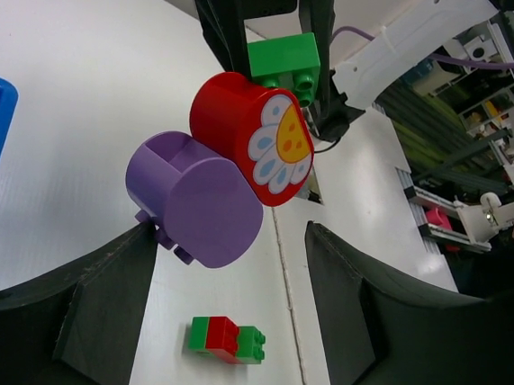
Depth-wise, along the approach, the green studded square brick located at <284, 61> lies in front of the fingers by 6.9 cm.
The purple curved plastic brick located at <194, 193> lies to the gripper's left.
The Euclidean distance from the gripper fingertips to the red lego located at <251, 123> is 4.6 cm.
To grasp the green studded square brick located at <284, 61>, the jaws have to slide right.
